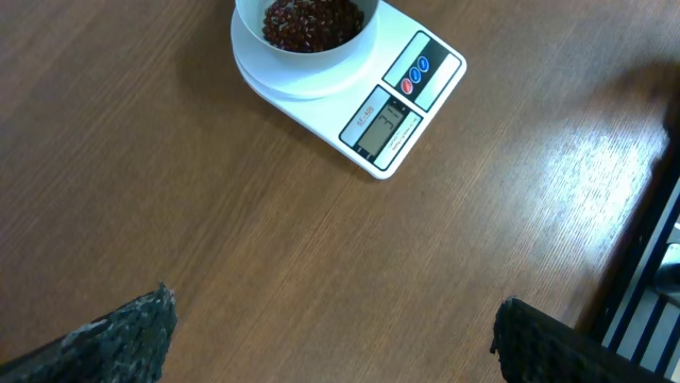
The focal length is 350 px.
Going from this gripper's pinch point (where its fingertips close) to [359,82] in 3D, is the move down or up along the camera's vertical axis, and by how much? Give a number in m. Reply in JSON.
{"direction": "up", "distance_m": 0.139}

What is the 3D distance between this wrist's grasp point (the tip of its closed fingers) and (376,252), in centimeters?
23.4

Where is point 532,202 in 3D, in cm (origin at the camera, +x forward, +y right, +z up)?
(33.4, 18.7, -1.0)

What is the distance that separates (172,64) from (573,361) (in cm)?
40.9

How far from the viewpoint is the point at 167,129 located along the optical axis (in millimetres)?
350

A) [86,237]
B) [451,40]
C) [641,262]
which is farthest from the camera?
[451,40]

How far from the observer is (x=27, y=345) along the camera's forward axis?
31.1 centimetres

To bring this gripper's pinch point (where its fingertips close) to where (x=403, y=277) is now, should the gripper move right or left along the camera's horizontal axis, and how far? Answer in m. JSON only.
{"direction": "right", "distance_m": 0.059}

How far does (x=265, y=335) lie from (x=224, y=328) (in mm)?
38

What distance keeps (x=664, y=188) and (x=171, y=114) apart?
49.0 cm

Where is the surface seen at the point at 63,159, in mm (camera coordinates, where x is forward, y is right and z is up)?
(346, -281, 33)

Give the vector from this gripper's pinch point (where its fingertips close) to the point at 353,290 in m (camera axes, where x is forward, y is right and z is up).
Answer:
(0.223, 0.012, -0.057)

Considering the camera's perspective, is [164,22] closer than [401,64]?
No

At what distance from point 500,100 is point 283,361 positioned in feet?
1.085

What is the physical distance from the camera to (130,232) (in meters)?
0.330

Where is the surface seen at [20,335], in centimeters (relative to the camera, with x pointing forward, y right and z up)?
(31.3, -29.3, -13.1)

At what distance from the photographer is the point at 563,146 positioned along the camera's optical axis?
0.344 meters

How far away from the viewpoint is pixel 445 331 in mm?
312

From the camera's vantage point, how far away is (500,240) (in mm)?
327

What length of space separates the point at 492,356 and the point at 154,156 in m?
0.373

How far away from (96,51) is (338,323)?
38.1cm

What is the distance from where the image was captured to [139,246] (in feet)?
1.075

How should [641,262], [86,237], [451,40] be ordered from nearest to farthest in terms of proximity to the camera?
1. [641,262]
2. [86,237]
3. [451,40]

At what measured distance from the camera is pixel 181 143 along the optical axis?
1.139 feet

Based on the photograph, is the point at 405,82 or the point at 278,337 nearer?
the point at 278,337

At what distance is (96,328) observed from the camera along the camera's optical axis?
70mm

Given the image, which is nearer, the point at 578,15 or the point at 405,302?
the point at 405,302
